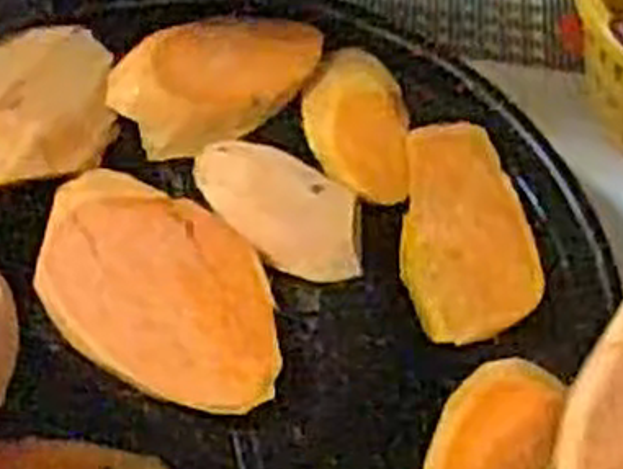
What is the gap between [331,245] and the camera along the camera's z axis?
447 mm

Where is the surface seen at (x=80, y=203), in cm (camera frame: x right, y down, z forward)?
(-8.1, -1.1, 42.9)

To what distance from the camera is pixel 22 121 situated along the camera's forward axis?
0.451 metres

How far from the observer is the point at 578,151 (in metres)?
0.552

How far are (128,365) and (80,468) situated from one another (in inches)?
1.47

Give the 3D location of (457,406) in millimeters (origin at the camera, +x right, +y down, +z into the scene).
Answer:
(48, 56, 414)

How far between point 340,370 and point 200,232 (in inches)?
2.66

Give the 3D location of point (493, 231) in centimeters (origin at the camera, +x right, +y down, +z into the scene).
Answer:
(6.6, -0.1, 45.7)

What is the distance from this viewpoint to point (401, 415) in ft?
1.359

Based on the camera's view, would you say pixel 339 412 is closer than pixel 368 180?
Yes

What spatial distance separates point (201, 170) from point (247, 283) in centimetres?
5.5

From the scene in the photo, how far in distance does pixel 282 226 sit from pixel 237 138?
0.141 feet

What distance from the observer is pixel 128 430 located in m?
0.392

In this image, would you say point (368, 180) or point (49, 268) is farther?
point (368, 180)

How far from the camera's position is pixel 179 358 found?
405 mm

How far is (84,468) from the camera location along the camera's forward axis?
0.384 metres

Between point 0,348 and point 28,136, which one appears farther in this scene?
point 28,136

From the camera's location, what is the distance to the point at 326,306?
1.428 feet

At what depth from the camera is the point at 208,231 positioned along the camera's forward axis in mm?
430

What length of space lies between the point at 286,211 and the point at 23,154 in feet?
0.322

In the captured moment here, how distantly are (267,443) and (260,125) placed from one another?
133 millimetres
